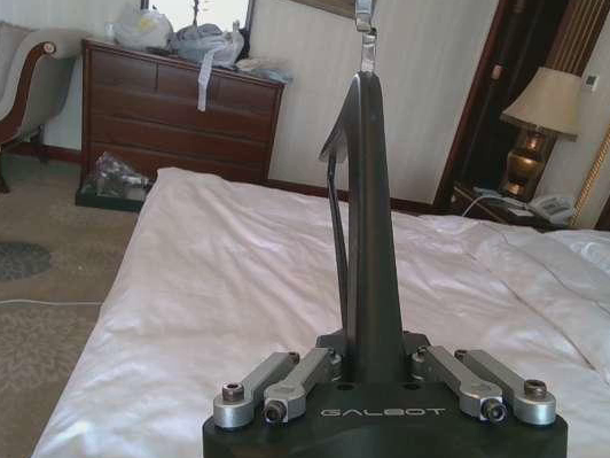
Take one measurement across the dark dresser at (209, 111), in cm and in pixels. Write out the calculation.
Physical size ~ 116.5 cm
Edge pixels: (83, 110), (278, 113)
Size in pixels = sqrt((278 - 83)**2 + (113 - 110)**2) = 195 px
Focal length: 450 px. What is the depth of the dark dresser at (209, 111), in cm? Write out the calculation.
Depth = focal length * physical size / size in pixels = 450 * 116.5 / 195 = 268.8 cm
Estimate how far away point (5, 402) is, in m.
1.299
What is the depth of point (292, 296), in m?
1.009
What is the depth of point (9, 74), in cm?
231.7
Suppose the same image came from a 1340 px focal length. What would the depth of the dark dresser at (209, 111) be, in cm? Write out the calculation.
Depth = focal length * physical size / size in pixels = 1340 * 116.5 / 195 = 800.6 cm
